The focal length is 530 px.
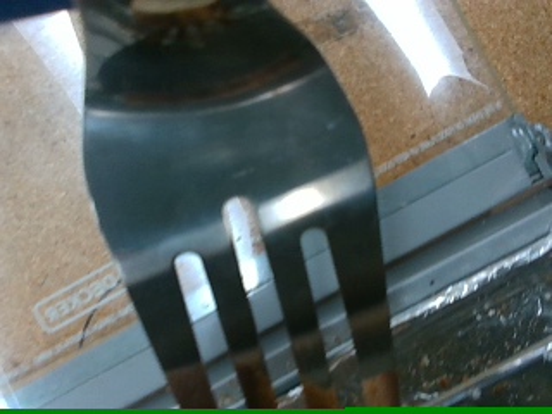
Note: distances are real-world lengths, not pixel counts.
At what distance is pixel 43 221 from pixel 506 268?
7.42 inches

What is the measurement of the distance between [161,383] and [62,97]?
0.427ft

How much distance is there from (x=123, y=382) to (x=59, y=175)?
0.099 metres

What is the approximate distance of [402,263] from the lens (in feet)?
0.549

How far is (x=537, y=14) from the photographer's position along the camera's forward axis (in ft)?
0.745

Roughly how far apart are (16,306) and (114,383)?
53 millimetres

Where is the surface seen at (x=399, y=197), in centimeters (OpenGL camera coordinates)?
(3.7, 0.2, -17.1)

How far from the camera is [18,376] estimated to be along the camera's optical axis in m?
0.186

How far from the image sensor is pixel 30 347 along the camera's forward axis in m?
0.188

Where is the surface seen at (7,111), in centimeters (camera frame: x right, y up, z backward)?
(-11.7, 3.9, -22.5)

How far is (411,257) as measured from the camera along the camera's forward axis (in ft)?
0.550

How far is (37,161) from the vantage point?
0.230 meters

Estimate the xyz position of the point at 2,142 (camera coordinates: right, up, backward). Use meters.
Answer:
(-0.120, 0.027, -0.227)

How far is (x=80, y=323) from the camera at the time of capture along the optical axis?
0.187 m

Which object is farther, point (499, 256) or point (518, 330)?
point (518, 330)

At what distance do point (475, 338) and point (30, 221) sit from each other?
0.189m

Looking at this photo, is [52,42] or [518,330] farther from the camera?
[52,42]

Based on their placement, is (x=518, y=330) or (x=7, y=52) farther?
(x=7, y=52)

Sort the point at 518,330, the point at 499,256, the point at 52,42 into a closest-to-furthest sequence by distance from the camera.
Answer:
1. the point at 499,256
2. the point at 518,330
3. the point at 52,42

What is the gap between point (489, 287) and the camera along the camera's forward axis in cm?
16.1

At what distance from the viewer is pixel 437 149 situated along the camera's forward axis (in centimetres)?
17.1

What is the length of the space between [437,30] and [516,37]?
36mm

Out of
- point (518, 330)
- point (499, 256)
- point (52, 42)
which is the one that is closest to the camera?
point (499, 256)
